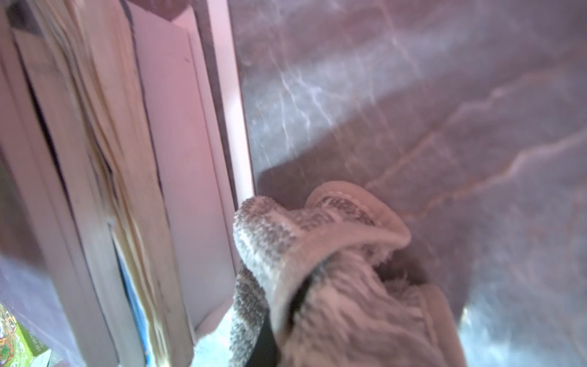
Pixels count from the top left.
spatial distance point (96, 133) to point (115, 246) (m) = 0.040
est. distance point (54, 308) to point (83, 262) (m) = 0.019
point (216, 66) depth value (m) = 0.112
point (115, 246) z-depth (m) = 0.080
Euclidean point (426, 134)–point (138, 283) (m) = 0.123
